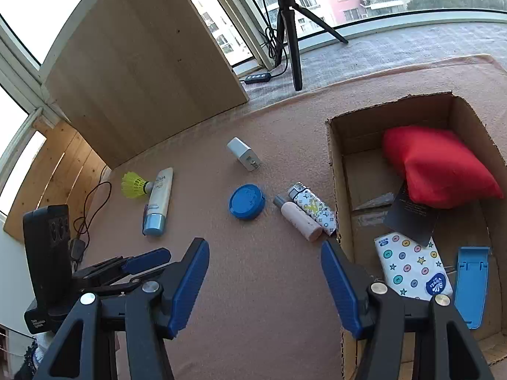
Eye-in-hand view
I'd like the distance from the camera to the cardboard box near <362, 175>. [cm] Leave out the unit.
24.7
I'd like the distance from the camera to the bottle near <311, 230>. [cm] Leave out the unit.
23.0
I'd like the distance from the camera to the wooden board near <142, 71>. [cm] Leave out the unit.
41.3
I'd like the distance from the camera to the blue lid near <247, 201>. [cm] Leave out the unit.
29.8
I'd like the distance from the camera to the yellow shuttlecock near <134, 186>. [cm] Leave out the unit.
42.9
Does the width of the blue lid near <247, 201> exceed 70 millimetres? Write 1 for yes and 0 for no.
0
